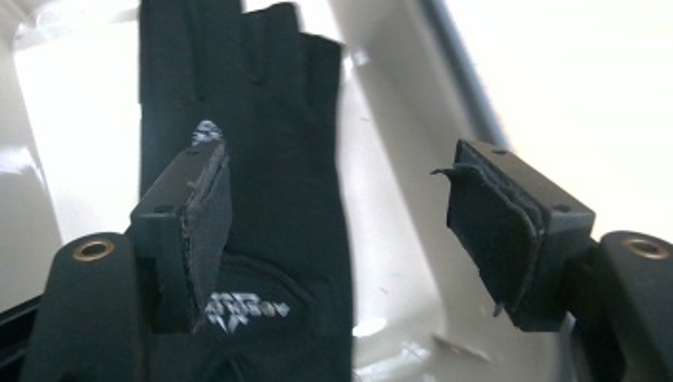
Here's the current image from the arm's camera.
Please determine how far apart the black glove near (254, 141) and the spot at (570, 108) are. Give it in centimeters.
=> 20.6 cm
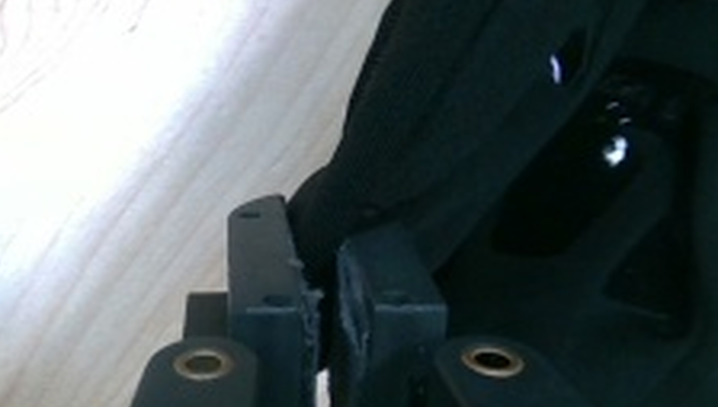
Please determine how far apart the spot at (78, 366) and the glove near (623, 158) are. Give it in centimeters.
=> 14.9 cm
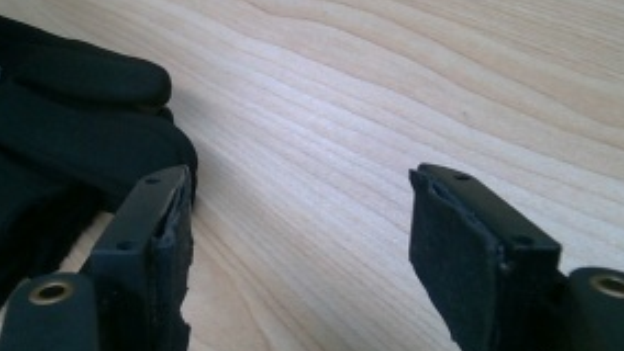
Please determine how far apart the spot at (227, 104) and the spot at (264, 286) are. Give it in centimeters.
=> 7.6 cm
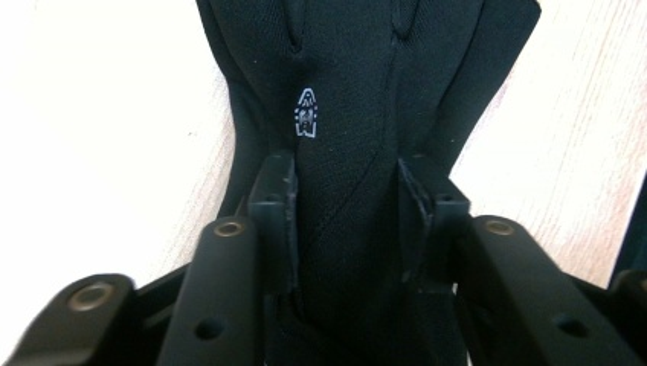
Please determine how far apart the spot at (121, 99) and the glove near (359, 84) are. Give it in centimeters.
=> 8.2 cm
